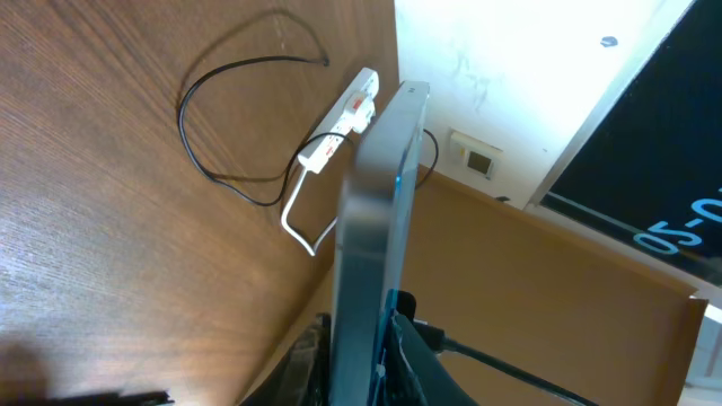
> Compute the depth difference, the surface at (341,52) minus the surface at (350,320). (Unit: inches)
19.5 inches
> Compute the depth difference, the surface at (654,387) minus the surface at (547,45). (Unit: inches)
8.7 inches
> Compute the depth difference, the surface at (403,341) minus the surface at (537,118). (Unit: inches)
-23.3 inches
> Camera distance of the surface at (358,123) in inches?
24.1 inches
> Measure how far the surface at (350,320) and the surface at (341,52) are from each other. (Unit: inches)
22.0 inches
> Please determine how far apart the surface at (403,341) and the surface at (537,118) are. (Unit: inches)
27.4 inches
